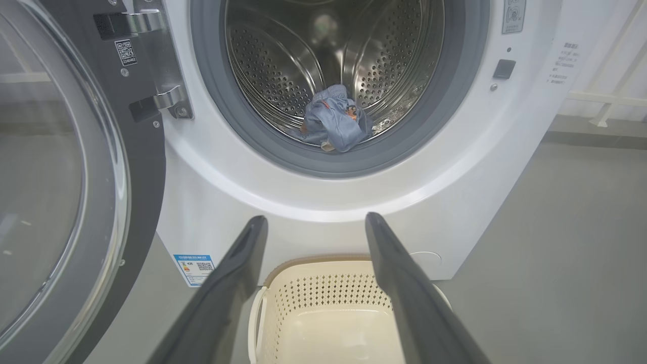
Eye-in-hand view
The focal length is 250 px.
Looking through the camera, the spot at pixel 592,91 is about 115 cm away.
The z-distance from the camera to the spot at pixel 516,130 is 32 cm.
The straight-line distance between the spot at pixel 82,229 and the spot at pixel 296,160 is 23 cm.
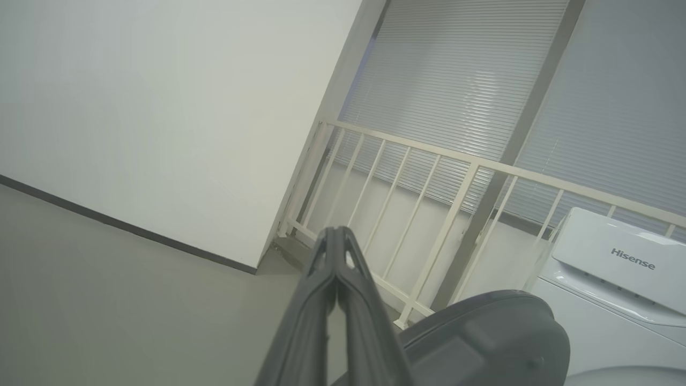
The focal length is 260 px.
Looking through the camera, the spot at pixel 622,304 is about 34 cm away.
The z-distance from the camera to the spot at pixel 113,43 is 104 cm.
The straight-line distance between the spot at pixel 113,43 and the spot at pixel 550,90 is 187 cm.
